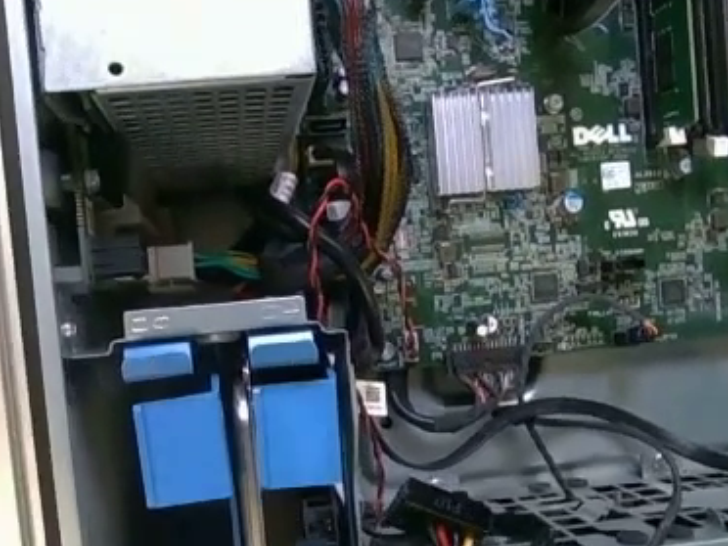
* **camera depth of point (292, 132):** 0.241 meters
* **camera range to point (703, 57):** 0.357 meters
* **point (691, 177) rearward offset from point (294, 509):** 0.168 meters
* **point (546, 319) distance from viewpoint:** 0.343 meters
